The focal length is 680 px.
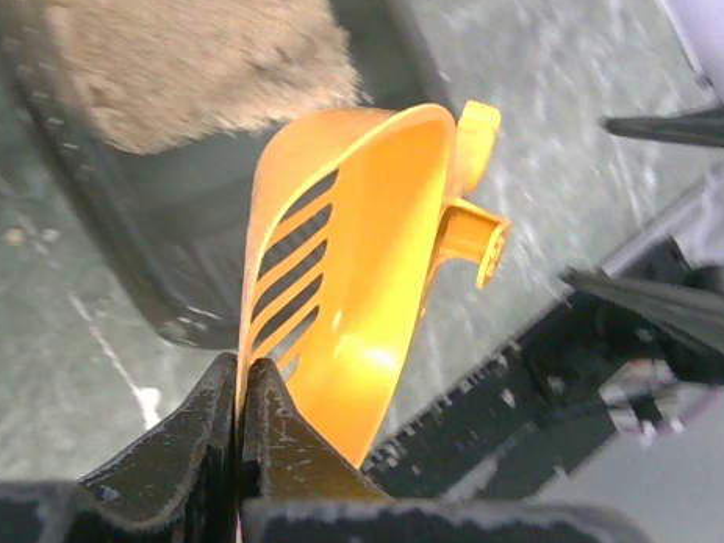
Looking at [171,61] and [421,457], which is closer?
[171,61]

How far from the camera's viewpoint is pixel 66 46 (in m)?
0.413

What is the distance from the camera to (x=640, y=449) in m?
0.623

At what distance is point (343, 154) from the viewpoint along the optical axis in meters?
0.137

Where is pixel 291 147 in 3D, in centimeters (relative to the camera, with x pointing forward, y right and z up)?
(14.7, -1.6, 2.7)

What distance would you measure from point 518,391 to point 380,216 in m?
0.415

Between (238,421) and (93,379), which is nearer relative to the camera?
(238,421)

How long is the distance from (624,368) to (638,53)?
0.964 ft

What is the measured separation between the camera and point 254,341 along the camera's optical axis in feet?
0.524

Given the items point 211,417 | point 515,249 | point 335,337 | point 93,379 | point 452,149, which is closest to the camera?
point 211,417

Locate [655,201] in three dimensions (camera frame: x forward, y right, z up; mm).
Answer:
(662, 268, 64)

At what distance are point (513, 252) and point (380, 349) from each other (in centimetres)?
39.6

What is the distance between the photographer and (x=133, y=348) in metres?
0.435

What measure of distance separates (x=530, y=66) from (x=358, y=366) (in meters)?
0.474

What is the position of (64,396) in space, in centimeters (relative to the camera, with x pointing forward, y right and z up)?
(41.2, -19.1, -8.1)

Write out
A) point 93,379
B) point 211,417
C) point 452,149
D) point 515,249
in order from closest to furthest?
1. point 211,417
2. point 452,149
3. point 93,379
4. point 515,249

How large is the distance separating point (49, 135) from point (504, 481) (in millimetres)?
424

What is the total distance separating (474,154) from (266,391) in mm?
181

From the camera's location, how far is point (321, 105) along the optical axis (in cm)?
50.6

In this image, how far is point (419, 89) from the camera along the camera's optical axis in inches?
18.67

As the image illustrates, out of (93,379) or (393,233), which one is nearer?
(393,233)

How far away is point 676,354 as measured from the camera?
0.537 m

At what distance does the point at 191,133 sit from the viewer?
460 millimetres
